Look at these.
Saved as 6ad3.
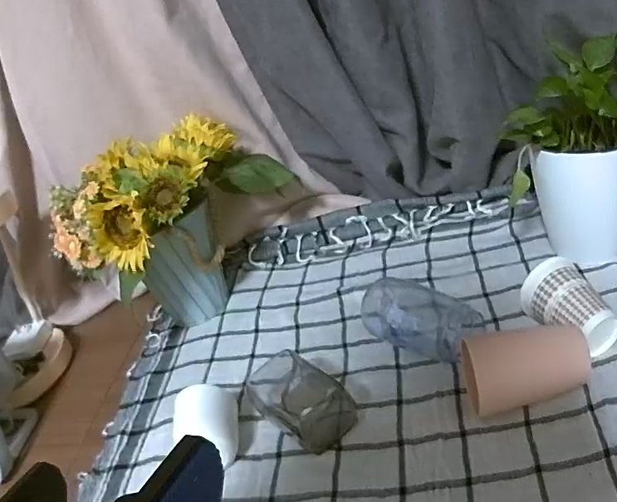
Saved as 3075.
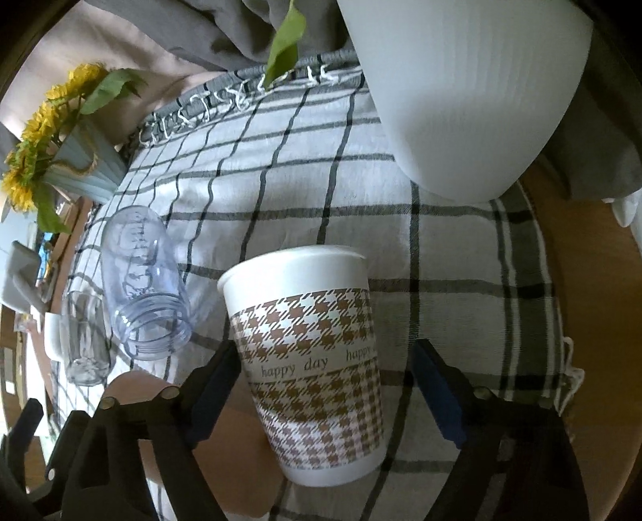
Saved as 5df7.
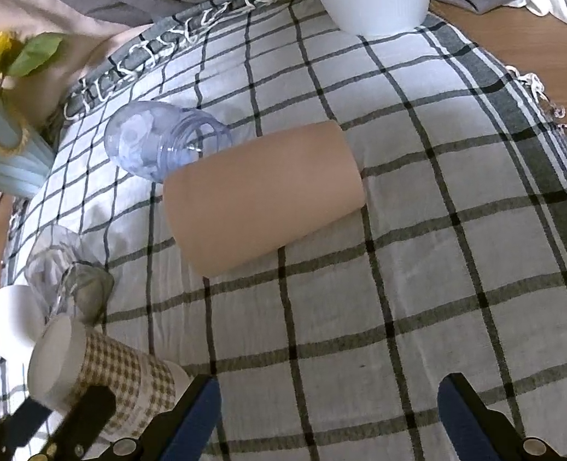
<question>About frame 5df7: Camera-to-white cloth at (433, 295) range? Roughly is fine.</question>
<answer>Roughly 0.17 meters.</answer>
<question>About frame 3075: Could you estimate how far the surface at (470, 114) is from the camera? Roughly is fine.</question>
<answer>Roughly 0.08 meters.</answer>
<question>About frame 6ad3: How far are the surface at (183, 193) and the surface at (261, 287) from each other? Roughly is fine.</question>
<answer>Roughly 0.23 meters.</answer>
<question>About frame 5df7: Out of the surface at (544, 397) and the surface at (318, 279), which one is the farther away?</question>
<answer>The surface at (318, 279).</answer>
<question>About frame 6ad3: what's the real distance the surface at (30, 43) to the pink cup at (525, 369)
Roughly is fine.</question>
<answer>Roughly 0.81 meters.</answer>
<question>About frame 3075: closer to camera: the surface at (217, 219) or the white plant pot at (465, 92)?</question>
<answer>The white plant pot at (465, 92).</answer>
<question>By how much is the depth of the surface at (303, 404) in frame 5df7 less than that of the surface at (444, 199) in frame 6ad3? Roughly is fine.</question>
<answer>0.58 meters.</answer>
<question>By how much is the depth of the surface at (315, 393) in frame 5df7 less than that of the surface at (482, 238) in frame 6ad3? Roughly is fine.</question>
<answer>0.52 meters.</answer>
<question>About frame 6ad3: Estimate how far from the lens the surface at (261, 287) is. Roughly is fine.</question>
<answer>Roughly 0.77 meters.</answer>
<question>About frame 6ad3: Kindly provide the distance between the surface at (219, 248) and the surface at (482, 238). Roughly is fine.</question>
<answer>Roughly 0.37 meters.</answer>
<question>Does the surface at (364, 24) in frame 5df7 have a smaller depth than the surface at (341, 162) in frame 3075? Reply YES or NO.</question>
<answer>NO.</answer>
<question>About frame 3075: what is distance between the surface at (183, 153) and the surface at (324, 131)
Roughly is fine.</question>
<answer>Roughly 0.21 meters.</answer>
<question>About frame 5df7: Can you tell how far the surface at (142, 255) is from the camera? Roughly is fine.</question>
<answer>Roughly 0.27 meters.</answer>
